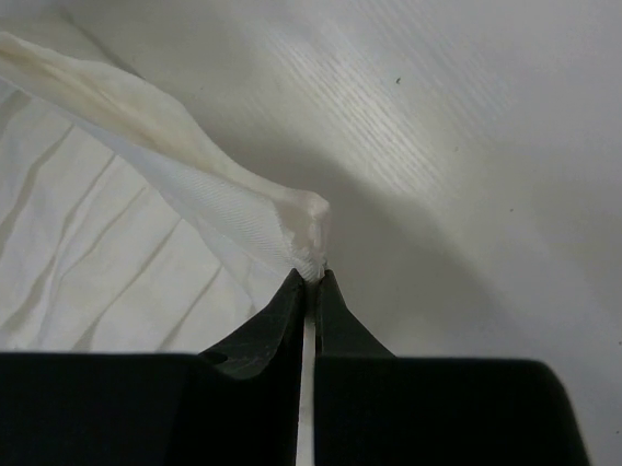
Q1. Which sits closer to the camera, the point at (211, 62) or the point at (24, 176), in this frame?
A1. the point at (211, 62)

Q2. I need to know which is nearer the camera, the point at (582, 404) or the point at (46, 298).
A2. the point at (582, 404)

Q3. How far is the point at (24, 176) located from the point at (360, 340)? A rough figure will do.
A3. 37cm

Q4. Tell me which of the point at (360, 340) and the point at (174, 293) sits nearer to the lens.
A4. the point at (360, 340)

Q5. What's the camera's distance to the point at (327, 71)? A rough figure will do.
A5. 26cm

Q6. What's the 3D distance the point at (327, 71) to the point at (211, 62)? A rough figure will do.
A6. 8cm

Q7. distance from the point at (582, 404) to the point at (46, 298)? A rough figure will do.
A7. 39cm

